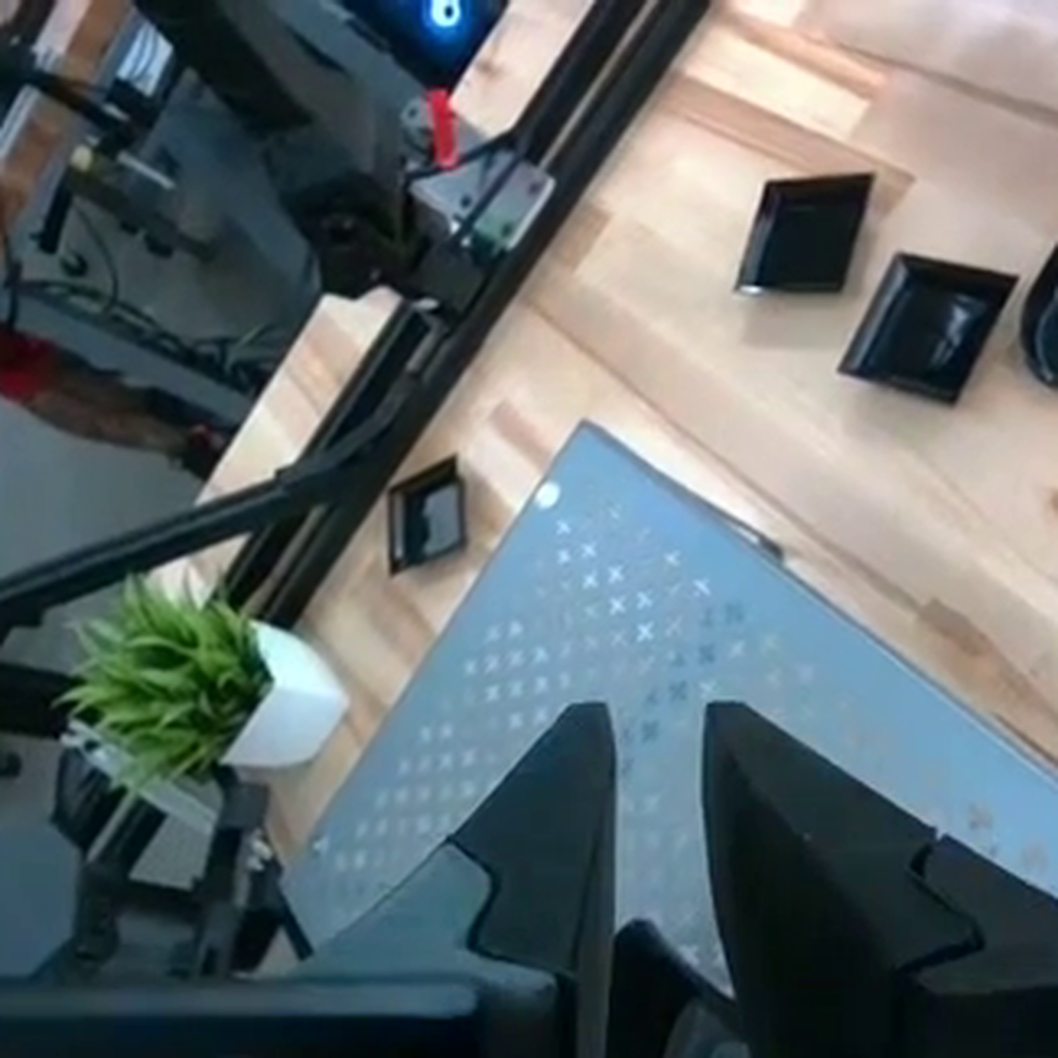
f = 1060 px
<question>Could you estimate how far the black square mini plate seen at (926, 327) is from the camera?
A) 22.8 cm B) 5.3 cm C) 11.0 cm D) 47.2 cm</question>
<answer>D</answer>
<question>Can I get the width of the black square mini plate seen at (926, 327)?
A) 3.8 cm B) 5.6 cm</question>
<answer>B</answer>
